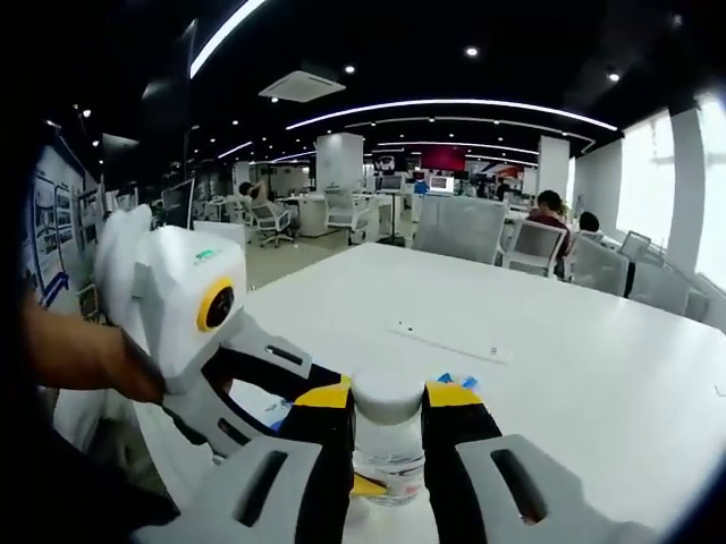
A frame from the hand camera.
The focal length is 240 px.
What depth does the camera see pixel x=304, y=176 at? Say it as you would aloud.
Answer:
Two hundred nineteen inches
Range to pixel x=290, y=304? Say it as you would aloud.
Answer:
Twenty-six inches
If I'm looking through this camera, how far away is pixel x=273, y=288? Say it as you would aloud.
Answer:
Twenty-nine inches
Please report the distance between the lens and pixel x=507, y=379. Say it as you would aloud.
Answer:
Sixteen inches
